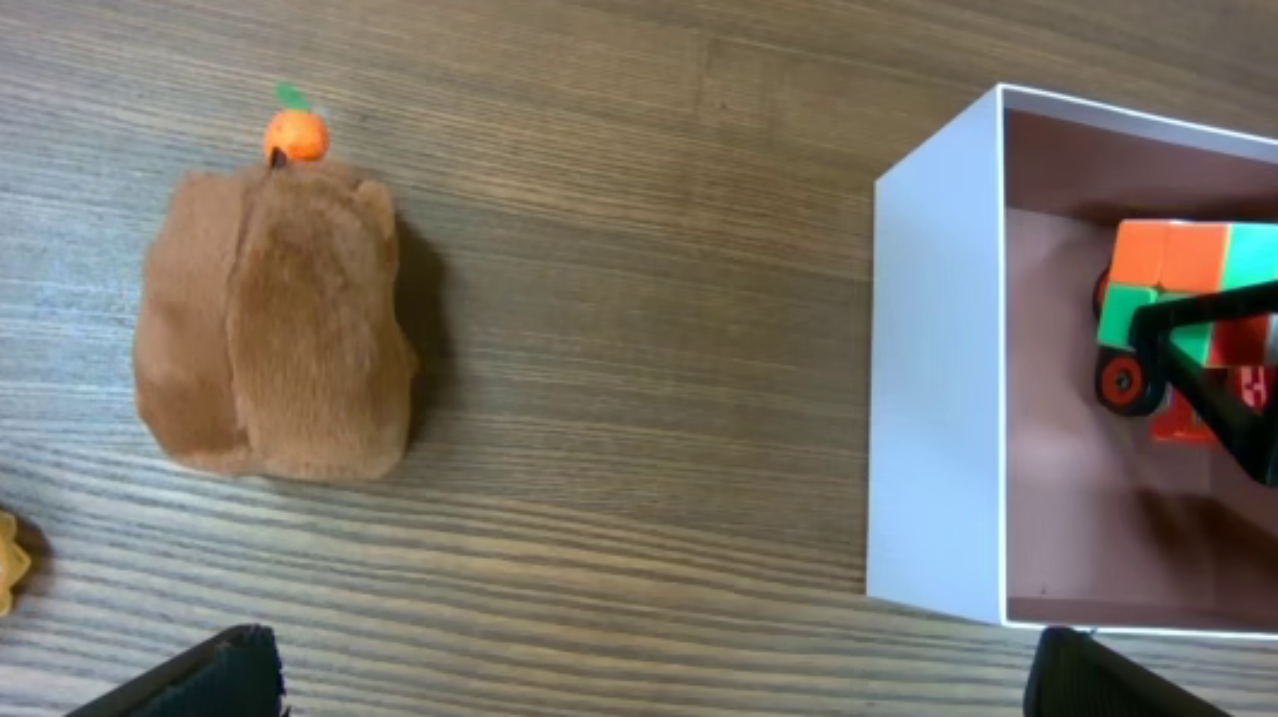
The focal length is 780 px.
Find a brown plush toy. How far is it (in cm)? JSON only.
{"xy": [275, 359], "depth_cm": 21.9}
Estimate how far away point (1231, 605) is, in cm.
36.2
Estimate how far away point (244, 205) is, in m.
0.23
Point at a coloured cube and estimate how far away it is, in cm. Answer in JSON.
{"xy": [1125, 294], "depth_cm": 32.1}
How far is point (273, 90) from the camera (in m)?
0.31
